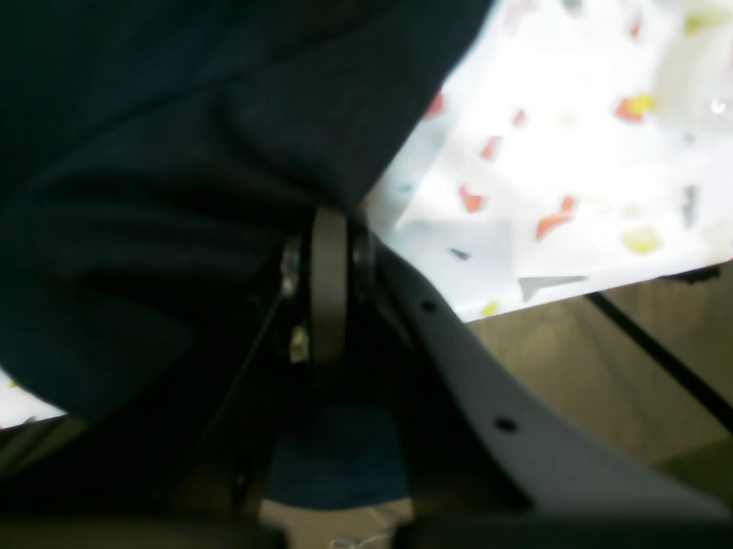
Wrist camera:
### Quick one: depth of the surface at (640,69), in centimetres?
Approx. 14.4 centimetres.

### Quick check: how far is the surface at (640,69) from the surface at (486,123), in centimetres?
Approx. 5.2 centimetres.

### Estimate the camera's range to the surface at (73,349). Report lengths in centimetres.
Approx. 15.4 centimetres.

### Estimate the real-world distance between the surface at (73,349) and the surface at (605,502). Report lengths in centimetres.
Approx. 17.6 centimetres.

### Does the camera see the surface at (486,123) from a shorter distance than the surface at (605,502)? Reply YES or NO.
NO.

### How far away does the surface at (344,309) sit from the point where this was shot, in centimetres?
Approx. 9.4 centimetres.

